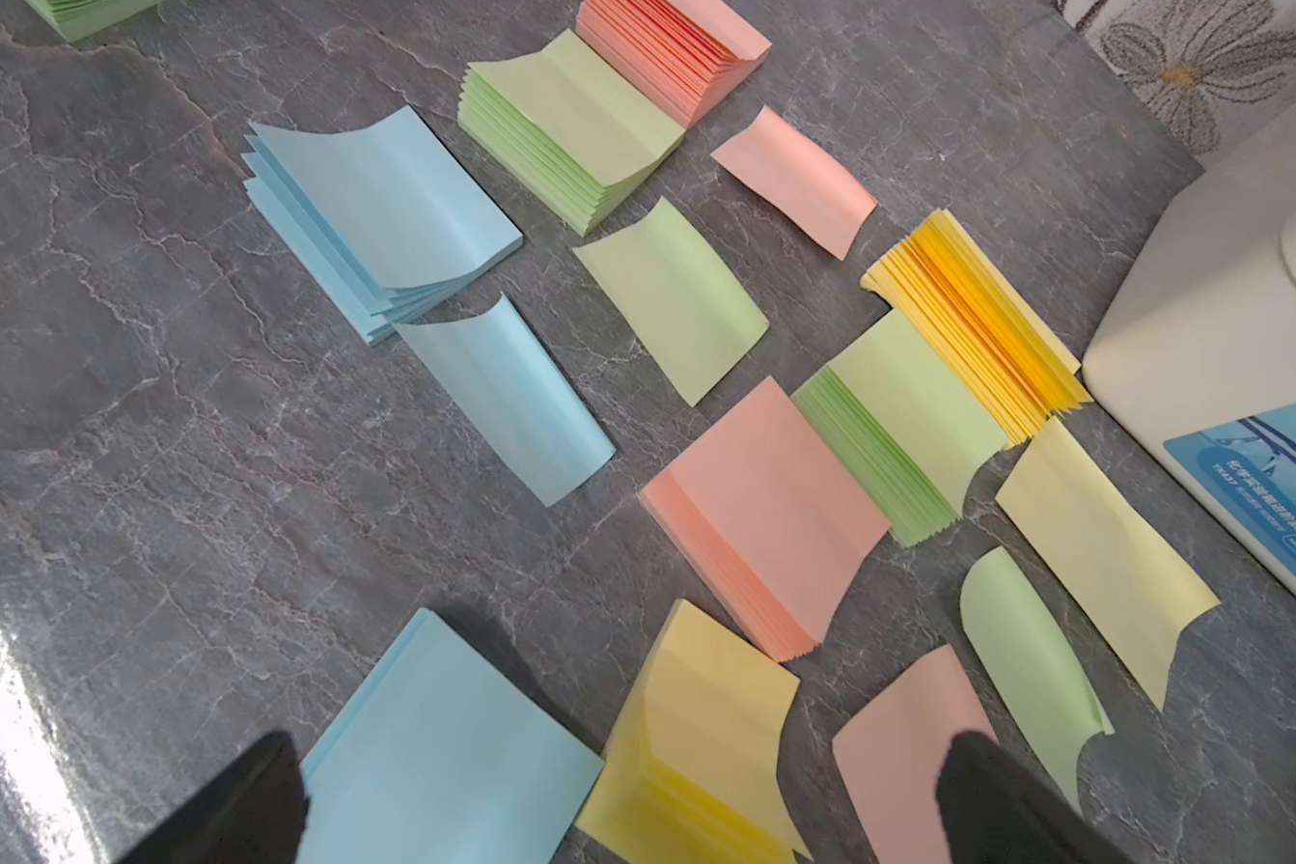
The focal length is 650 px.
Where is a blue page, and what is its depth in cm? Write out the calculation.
Location: (489, 361)
Opposite edges: (458, 321), (585, 479)
Size in pixels = √((585 - 458)² + (479 - 321)²) = 203 px
Physical size ≈ 8.1 cm
Distance from the camera = focal length × physical size / size in pixels = 650 × 8.1 / 203 = 25.9 cm
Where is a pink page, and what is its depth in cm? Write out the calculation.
Location: (772, 156)
Opposite edges: (740, 132), (859, 227)
Size in pixels = √((859 - 740)² + (227 - 132)²) = 152 px
Physical size ≈ 7.9 cm
Distance from the camera = focal length × physical size / size in pixels = 650 × 7.9 / 152 = 33.8 cm
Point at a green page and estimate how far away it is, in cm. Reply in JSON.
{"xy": [1017, 639], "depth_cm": 27.7}
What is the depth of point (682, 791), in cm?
18.2
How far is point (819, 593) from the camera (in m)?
0.242
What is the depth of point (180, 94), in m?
0.278
